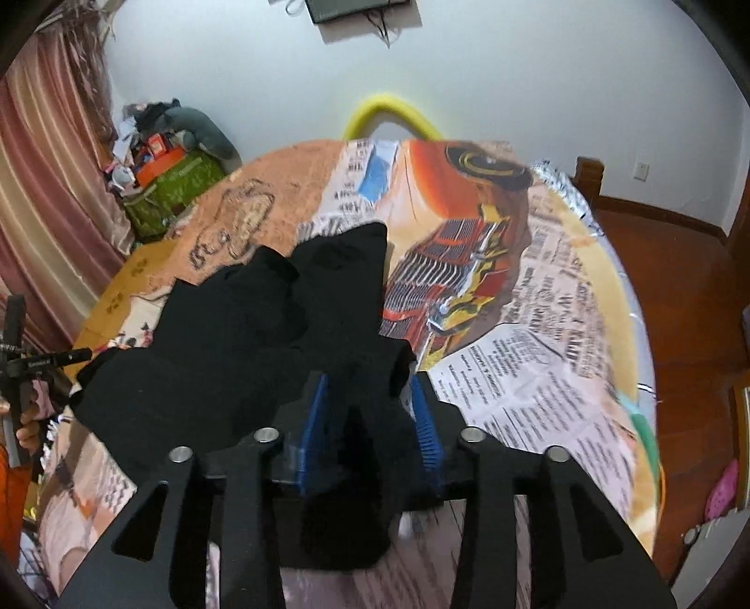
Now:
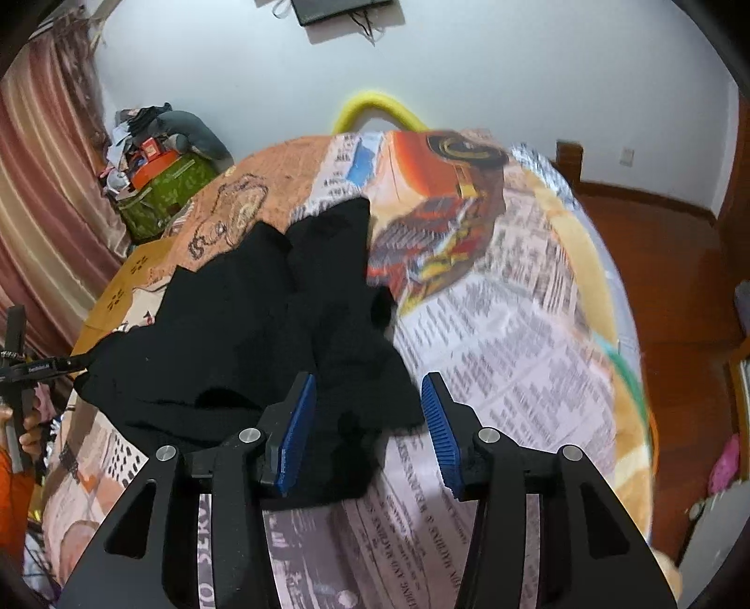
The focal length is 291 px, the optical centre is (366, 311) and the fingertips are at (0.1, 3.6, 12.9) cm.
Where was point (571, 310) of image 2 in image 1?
[602, 372]
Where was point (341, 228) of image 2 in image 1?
[353, 260]
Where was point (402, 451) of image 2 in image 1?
[417, 529]
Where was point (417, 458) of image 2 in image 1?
[431, 534]
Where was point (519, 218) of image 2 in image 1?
[546, 251]
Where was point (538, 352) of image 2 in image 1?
[567, 424]
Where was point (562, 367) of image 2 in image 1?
[590, 442]
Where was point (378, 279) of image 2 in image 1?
[396, 324]
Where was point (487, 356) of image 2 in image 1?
[512, 426]
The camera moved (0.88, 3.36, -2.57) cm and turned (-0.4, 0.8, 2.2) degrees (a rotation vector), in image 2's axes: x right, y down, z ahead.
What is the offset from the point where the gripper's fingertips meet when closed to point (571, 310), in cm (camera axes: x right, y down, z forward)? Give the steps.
Same point in image 1: (602, 372)
Lens distortion: too large to triangulate
Depth by eye ≈ 16.2 cm
Right of the camera ≈ 14.0 cm
Down from the camera ≈ 0.0 cm
Offset = (right, down, depth) − fingertips = (14.0, 0.0, 16.2) − (0.1, 3.6, 12.9) = (13.9, -3.6, 3.3) cm
Between the fingers? no
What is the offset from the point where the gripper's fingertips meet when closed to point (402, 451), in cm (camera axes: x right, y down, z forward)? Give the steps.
Same point in image 1: (417, 529)
Lens distortion: too large to triangulate
Depth by eye ≈ 14.5 cm
Right of the camera ≈ 2.0 cm
Down from the camera ≈ 7.7 cm
Offset = (right, down, depth) − fingertips = (2.0, 7.7, 14.5) − (0.1, 3.6, 12.9) = (1.9, 4.1, 1.6) cm
Between the fingers? no
